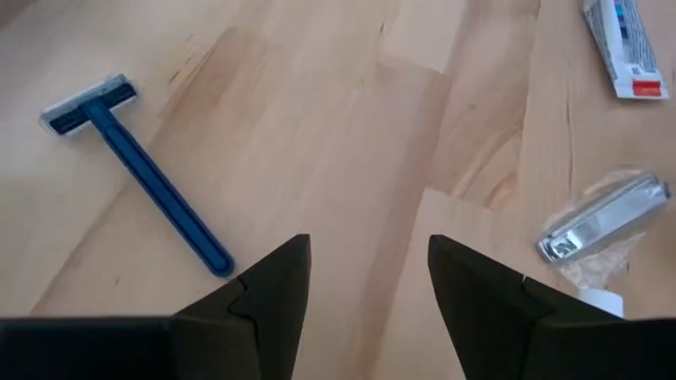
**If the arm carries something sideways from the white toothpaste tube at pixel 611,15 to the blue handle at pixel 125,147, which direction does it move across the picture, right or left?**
left

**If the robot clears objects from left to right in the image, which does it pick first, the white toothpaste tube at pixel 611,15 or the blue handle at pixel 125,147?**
the blue handle

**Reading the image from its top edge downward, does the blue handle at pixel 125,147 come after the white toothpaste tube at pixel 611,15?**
yes

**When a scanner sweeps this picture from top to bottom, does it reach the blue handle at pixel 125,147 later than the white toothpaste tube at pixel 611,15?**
yes

